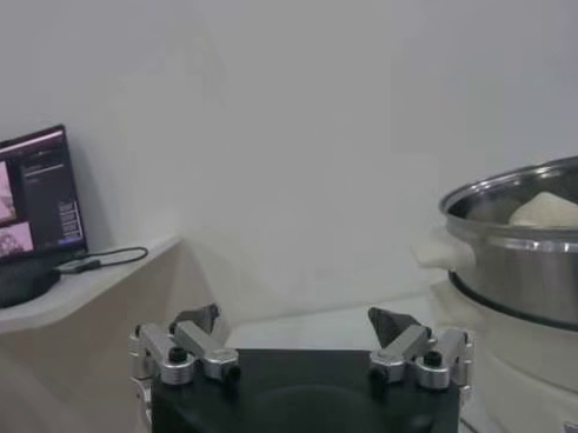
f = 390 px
distance between the laptop at (8, 211) and pixel (285, 188): 55.9 cm
the laptop at (8, 211) depth value: 75.6 cm
depth of pixel (5, 381): 89.5 cm
pixel (61, 110) z-depth: 74.2 cm
pixel (285, 188) depth: 70.6 cm
